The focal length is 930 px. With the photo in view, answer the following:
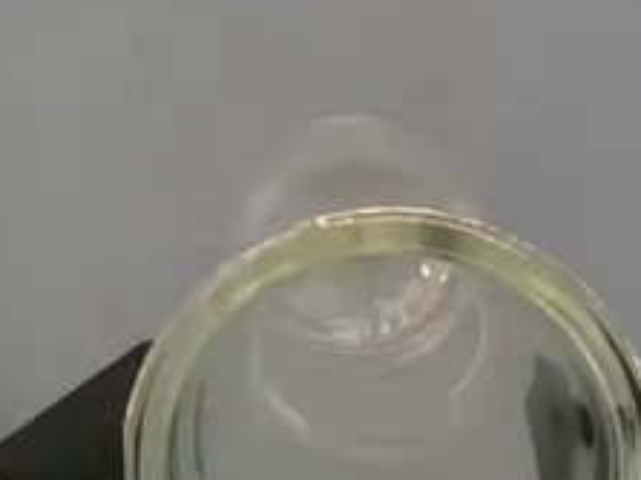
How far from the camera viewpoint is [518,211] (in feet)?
0.821

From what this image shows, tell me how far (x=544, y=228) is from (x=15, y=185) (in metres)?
0.143

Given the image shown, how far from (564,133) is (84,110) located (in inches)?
5.04

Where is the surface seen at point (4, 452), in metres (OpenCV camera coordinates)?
(-0.025, 0.017, 0.074)

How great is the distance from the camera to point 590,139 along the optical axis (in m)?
0.248

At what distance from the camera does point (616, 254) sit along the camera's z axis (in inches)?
9.90

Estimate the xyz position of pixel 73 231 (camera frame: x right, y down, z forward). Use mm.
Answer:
(-68, -2, 251)

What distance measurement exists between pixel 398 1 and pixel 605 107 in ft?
0.201

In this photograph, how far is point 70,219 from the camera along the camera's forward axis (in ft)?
0.823

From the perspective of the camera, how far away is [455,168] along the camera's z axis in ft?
0.818

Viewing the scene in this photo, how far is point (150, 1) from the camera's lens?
0.245 metres

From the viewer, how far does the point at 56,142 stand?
24.9 cm

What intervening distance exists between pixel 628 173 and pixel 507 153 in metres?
0.032

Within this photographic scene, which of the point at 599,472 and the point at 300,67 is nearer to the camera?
the point at 599,472

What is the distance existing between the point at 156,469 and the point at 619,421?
42 millimetres

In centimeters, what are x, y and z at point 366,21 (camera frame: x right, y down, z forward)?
(1.2, -5.8, 24.5)

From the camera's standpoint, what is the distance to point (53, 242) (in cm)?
25.1

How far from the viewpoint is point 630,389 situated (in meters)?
0.088

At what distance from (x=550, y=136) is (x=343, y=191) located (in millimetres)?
56

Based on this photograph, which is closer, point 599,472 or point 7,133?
point 599,472

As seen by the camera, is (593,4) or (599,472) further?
(593,4)
